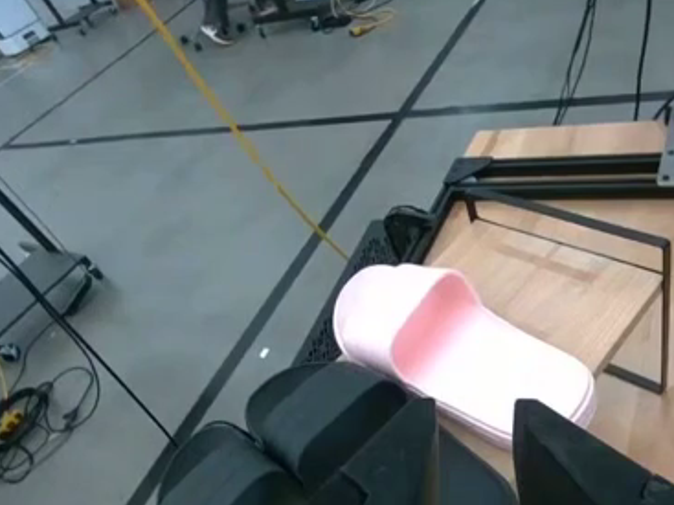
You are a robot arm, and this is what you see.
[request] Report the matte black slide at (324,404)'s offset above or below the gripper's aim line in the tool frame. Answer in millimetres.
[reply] 139 down
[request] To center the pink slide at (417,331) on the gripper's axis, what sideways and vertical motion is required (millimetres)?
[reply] 17 left and 103 down
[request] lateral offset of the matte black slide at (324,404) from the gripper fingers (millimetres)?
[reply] 82 left
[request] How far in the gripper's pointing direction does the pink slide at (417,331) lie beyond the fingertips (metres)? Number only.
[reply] 0.329
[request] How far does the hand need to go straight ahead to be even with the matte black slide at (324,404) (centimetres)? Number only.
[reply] 27.7
